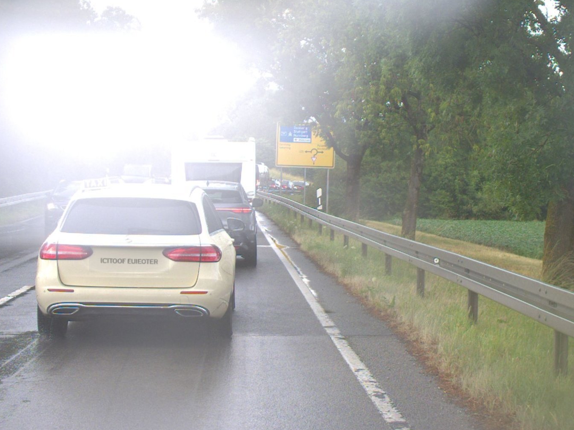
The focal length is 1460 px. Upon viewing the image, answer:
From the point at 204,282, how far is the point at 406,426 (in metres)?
4.12

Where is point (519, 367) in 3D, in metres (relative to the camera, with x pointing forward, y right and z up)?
(10.82, 1.71, -1.12)

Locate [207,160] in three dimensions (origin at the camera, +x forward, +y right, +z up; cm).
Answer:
(3889, -211, 145)

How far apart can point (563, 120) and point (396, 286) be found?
11.4 ft

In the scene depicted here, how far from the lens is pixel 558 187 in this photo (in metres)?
20.7

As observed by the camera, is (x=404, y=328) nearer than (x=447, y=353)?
No

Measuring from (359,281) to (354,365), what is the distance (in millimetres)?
9625

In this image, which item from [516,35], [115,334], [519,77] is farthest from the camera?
[516,35]

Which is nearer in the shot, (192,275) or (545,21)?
(192,275)

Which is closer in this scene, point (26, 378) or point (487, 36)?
point (26, 378)

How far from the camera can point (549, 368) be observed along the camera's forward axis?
35.4ft

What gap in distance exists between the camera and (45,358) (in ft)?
40.8

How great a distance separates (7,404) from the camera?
379 inches

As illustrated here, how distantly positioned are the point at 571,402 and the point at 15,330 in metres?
6.75

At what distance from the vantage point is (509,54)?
21.3m

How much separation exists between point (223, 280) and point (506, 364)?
2807 mm

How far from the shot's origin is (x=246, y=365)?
11912 millimetres

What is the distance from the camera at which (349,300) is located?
61.2ft

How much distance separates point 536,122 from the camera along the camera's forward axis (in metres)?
24.6

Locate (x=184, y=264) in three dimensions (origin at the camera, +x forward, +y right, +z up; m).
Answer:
(12.82, -0.90, -0.43)

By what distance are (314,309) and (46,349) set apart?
16.7ft

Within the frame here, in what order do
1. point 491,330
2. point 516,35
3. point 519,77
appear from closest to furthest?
point 491,330, point 519,77, point 516,35

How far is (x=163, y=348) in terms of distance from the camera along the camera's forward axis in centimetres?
1301
